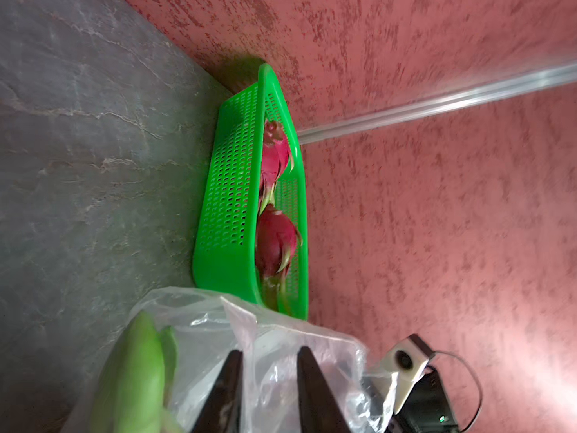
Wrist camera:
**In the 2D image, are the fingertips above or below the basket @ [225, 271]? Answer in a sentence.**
The fingertips appear below the basket @ [225, 271] in the 2D image.

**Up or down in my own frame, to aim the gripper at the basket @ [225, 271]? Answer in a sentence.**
For pointing at the basket @ [225, 271], the required vertical shift in the gripper frame is down.

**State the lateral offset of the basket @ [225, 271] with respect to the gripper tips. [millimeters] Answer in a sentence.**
Relative to the jaws, the side-to-side position of the basket is 50 mm to the left.

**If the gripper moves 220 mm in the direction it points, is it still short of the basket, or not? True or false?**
False.

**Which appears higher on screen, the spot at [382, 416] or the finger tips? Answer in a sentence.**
The finger tips are higher in the picture.

